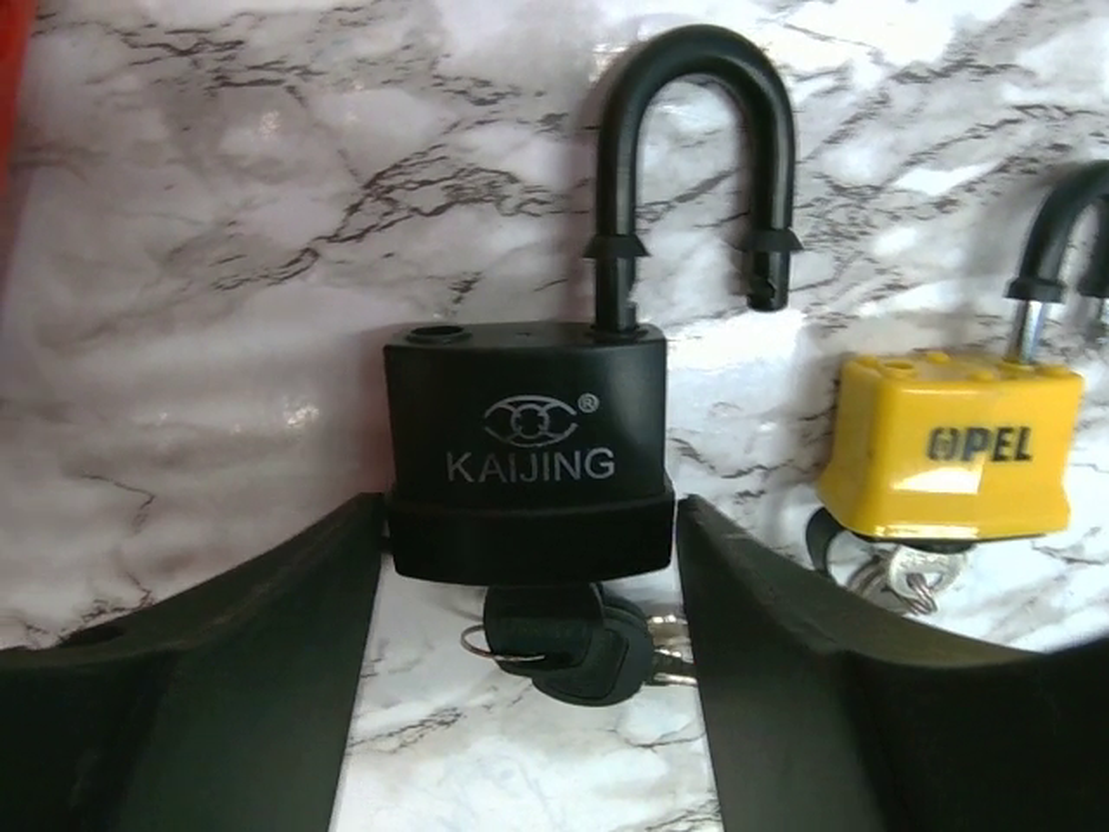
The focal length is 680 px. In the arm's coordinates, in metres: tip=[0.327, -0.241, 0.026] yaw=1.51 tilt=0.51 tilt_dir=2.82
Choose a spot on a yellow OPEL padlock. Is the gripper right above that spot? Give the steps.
Yellow OPEL padlock: at (953, 442)
Where the gripper would land: (530, 509)
Error right in the picture ≈ 0.085 m
Error up in the picture ≈ 0.018 m
Picture right, in the arm's axes = (cos(yaw), sin(yaw)) = (cos(1.51), sin(1.51)) = (0.061, 0.998)
Picture up, in the arm's axes = (-sin(yaw), cos(yaw)) = (-0.998, 0.061)
Move = error right × picture right + error up × picture up = 0.085 × (0.061, 0.998) + 0.018 × (-0.998, 0.061) = (-0.013, 0.086) m
Target = tip + move = (0.327, -0.241) + (-0.013, 0.086) = (0.314, -0.155) m
Length of the move = √((-0.013)² + 0.086²) = 0.087 m
Lined up (within 0.02 m)? 0.087 ≥ 0.02, so no
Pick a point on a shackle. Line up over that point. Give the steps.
Shackle: at (714, 52)
Where the gripper would land: (530, 509)
Error right in the picture ≈ 0.035 m
Error up in the picture ≈ 0.089 m
Picture right, in the arm's axes = (cos(yaw), sin(yaw)) = (cos(1.51), sin(1.51)) = (0.061, 0.998)
Picture up, in the arm's axes = (-sin(yaw), cos(yaw)) = (-0.998, 0.061)
Move = error right × picture right + error up × picture up = 0.035 × (0.061, 0.998) + 0.089 × (-0.998, 0.061) = (-0.087, 0.040) m
Target = tip + move = (0.327, -0.241) + (-0.087, 0.040) = (0.240, -0.201) m
Length of the move = √((-0.087)² + 0.040²) = 0.096 m
Lined up to begin with (within 0.02 m)? 0.096 ≥ 0.02, so no
